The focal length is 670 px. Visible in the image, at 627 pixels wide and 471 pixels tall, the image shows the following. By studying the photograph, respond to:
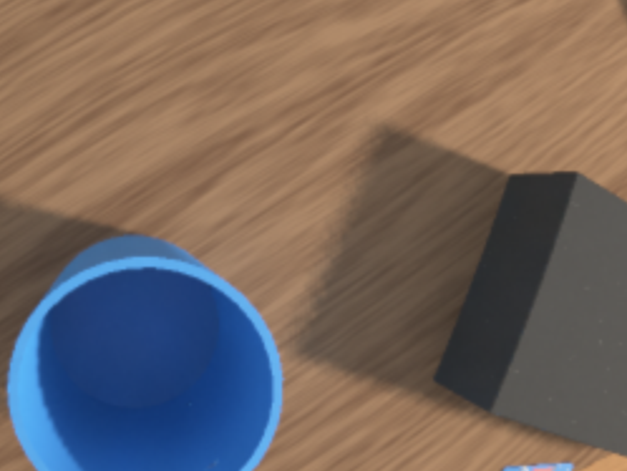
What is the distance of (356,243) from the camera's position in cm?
32.8

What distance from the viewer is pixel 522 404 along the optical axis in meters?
0.293

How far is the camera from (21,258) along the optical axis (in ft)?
0.924

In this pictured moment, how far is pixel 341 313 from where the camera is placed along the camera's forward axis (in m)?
0.328

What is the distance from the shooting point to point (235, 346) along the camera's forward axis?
264mm

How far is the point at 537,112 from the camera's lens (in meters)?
0.356

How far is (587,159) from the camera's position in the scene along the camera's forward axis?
368 mm

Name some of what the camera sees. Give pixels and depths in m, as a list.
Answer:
- box [600,326]: 0.304 m
- mug [147,384]: 0.298 m
